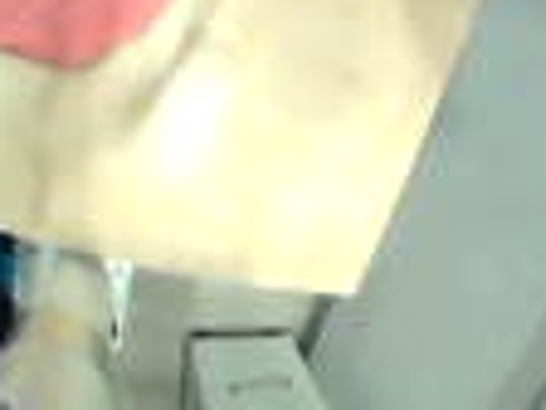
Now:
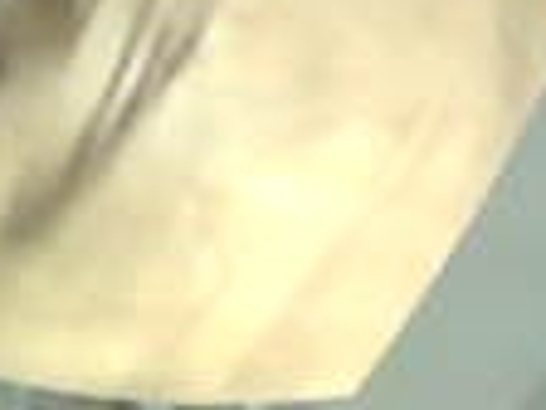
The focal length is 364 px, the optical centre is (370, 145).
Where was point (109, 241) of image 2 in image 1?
[188, 148]
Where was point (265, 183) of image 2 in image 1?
[271, 113]
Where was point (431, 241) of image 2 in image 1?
[390, 159]
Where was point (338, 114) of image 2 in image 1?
[308, 72]
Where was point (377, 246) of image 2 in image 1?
[349, 159]
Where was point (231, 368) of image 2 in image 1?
[261, 248]
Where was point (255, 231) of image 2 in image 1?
[268, 143]
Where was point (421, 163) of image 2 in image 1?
[368, 101]
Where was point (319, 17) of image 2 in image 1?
[288, 20]
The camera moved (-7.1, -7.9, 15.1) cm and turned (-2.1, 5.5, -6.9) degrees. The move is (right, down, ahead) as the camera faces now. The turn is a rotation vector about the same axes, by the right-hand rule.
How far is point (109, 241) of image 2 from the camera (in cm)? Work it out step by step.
Same point in image 1: (188, 148)
Lens distortion: too large to triangulate
Depth ~ 15.8 cm
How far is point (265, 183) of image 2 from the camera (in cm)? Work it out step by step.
Same point in image 1: (271, 113)
Lens distortion: small
With the camera's turn undone = (271, 113) rotated by (2.1, -5.5, 6.9) degrees = (237, 84)
Disparity in y = 84 - 183 = -99 px
Pixels from centre = 84 - 145 = -61 px
Depth = (focal length * move down - pixels from centre * move ahead) / disparity = (364 * (-7.9) - (-61) * 15.1) / (-99) = (-2875.6 - (-921.1)) / (-99) = -1954.5 / (-99) = 19.7 cm
